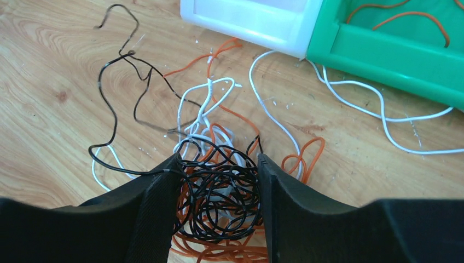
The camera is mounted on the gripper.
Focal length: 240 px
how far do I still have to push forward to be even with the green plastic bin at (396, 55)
4.7 cm
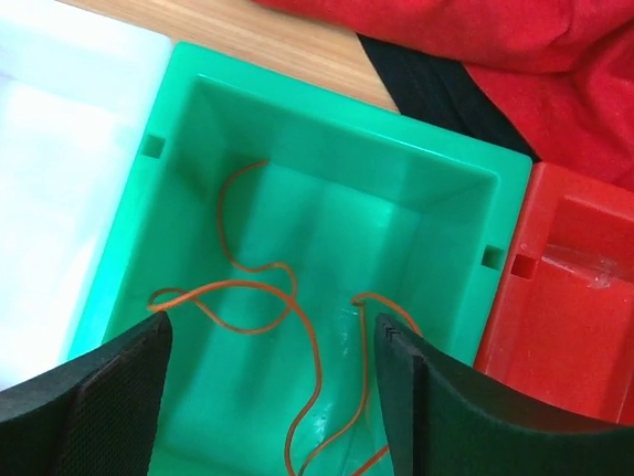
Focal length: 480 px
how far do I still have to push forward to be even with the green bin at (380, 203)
8.4 cm
